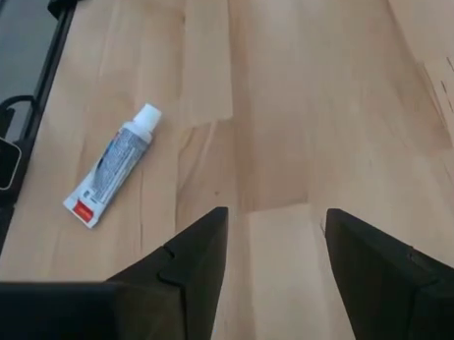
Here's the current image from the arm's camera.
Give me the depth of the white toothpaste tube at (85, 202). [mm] 237 mm.
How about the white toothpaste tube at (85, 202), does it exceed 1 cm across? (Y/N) Y.
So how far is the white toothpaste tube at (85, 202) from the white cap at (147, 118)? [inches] 3.1 in.
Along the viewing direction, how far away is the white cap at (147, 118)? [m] 0.249 m.
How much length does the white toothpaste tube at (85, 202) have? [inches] 3.9 in.
